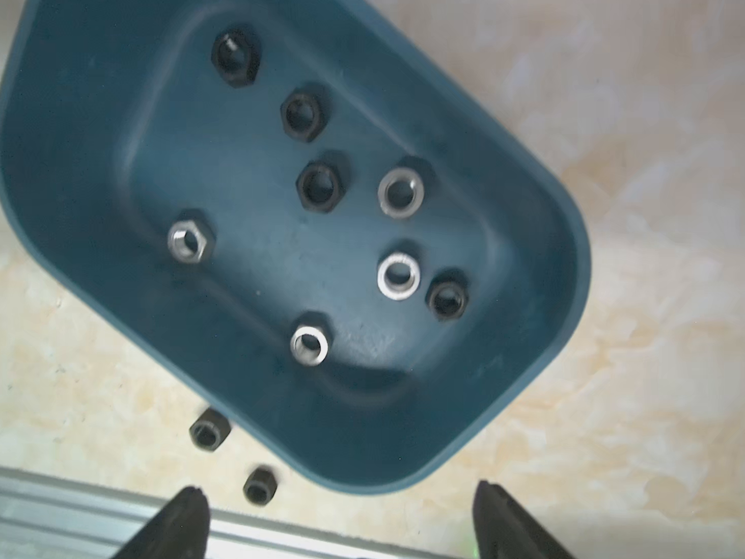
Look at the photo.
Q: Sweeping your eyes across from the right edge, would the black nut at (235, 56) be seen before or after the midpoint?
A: After
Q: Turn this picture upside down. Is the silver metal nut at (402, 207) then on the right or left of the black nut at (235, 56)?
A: Left
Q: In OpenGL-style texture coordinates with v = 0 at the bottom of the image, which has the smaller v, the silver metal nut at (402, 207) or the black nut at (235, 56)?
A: The silver metal nut
